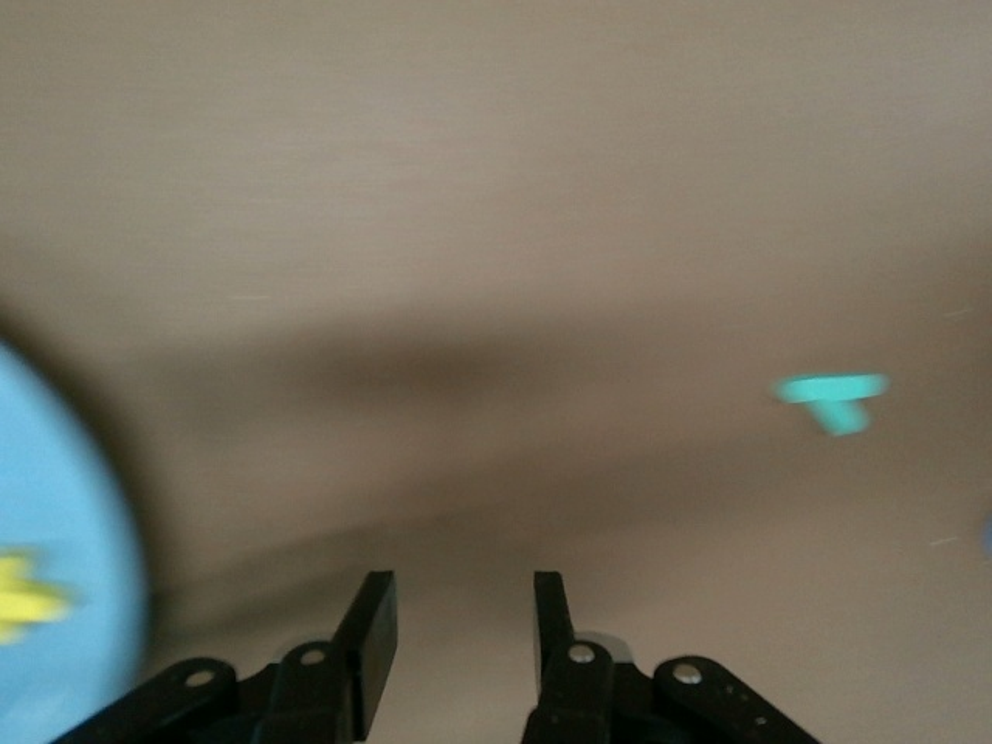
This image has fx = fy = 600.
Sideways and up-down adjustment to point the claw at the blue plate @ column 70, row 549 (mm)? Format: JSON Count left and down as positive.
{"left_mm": 113, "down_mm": -13}
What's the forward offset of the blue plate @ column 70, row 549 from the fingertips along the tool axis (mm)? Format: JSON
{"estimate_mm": 8}
